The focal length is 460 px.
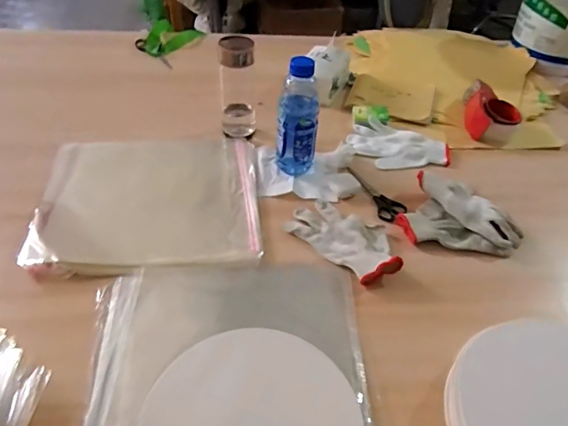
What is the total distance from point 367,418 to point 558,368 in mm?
210

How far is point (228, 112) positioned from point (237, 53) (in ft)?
0.431

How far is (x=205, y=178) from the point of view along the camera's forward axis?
793 mm

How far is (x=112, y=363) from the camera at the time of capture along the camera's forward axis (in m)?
0.550

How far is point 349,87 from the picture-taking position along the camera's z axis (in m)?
1.051

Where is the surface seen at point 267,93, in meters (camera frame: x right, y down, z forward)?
(-0.036, -0.260, 0.997)

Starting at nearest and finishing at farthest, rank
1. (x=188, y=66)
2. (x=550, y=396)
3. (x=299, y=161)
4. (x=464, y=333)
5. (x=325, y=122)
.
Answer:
1. (x=550, y=396)
2. (x=464, y=333)
3. (x=299, y=161)
4. (x=325, y=122)
5. (x=188, y=66)

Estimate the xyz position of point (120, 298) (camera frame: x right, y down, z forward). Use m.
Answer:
(-0.218, 0.114, 0.611)

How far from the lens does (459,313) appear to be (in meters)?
0.622

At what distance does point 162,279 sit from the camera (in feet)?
2.077

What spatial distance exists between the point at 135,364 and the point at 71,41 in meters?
0.881

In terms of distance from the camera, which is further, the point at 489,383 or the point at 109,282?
the point at 109,282

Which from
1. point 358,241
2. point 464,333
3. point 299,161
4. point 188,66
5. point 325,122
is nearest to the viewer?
point 464,333

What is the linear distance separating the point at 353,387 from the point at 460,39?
99.6 cm

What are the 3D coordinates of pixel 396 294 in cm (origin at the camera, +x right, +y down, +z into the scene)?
(15.9, 11.5, 64.5)

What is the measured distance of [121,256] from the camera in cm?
68.6

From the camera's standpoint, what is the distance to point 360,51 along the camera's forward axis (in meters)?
1.158

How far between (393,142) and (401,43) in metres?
0.425

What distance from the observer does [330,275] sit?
659 millimetres

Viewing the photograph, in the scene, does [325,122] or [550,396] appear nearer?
[550,396]

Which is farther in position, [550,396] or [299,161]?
[299,161]

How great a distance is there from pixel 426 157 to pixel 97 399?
2.211 feet

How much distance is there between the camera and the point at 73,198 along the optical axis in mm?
748
